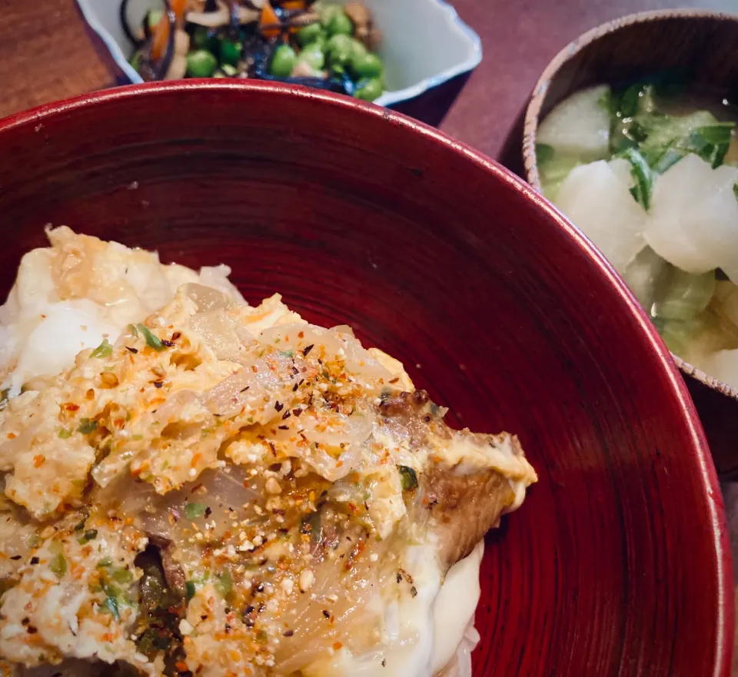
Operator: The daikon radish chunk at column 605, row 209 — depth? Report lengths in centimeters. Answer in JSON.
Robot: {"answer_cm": 24.3}
